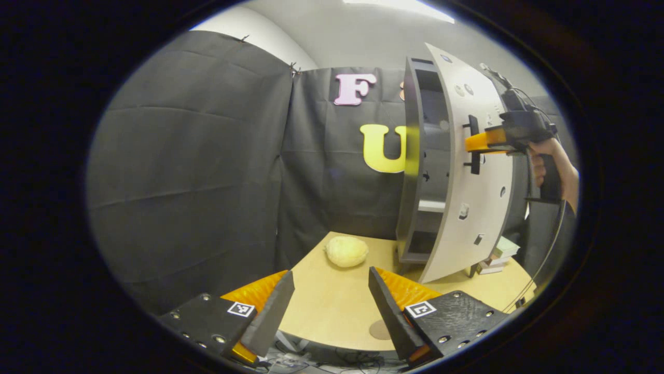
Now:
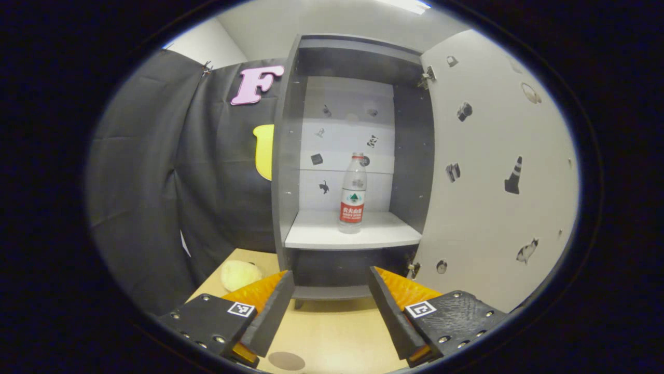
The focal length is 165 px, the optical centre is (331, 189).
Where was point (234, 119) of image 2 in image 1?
[339, 117]
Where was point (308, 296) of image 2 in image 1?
[416, 259]
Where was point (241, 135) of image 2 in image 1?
[348, 131]
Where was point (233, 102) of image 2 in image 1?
[336, 102]
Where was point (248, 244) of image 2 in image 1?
[343, 227]
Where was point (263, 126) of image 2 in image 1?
[369, 125]
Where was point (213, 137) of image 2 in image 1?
[321, 131]
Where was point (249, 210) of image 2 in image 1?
[355, 195]
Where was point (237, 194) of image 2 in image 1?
[345, 180]
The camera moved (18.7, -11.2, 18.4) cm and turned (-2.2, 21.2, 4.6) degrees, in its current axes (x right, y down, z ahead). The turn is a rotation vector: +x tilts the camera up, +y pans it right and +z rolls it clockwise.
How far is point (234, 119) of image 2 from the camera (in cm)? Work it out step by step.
In image 1: (339, 117)
Lens distortion: too large to triangulate
Estimated depth ≈ 69.2 cm
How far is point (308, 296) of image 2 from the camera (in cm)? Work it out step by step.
In image 1: (416, 259)
Lens distortion: too large to triangulate
Estimated depth ≈ 38.3 cm
